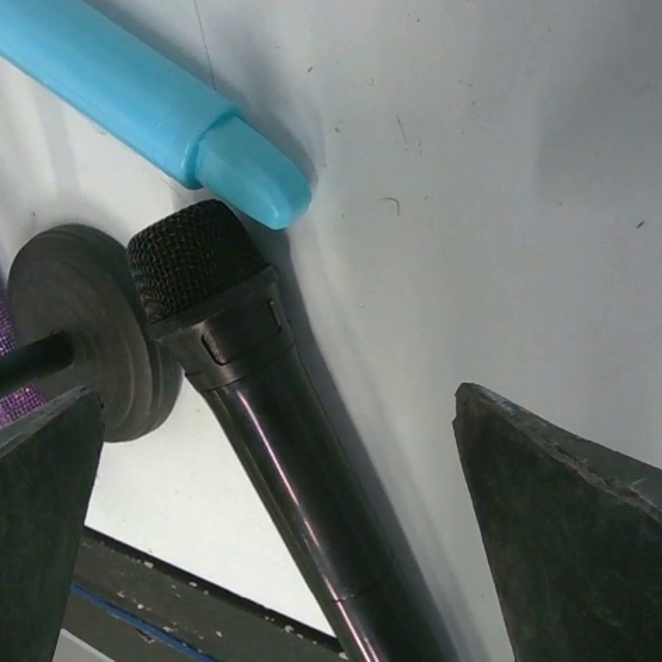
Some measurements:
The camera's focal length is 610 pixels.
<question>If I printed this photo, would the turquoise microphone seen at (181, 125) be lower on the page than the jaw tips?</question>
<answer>No.</answer>
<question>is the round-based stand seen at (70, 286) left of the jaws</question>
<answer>Yes.</answer>
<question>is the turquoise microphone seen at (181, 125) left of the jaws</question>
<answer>Yes.</answer>
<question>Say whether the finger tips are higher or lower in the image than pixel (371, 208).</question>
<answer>Lower.</answer>
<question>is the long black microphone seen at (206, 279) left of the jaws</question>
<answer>Yes.</answer>
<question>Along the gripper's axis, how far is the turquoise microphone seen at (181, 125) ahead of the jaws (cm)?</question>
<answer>8.7</answer>
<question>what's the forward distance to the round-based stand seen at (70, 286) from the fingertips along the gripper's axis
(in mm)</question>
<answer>108</answer>
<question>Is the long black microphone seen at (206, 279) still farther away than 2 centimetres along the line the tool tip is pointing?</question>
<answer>Yes.</answer>
